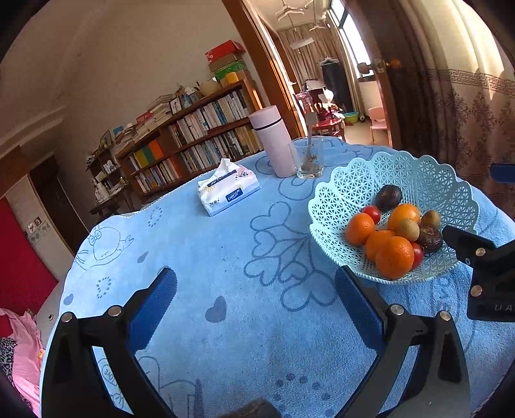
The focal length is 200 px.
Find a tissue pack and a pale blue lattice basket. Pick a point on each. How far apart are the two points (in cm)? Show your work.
Tissue pack: pixel (233, 182), depth ≈ 41.0 cm
Pale blue lattice basket: pixel (414, 171), depth ≈ 21.7 cm
Offset in the image plane ≈ 27.8 cm
Depth offset = 41.0 - 21.7 = 19.3 cm
Distance = √(offset in the image plane² + depth offset²) = √(27.8² + 19.3²) = 33.8 cm
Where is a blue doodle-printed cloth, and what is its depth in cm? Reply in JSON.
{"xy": [256, 321], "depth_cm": 18.9}
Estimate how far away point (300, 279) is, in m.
0.214
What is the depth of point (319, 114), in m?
2.765
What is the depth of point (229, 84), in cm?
108.9
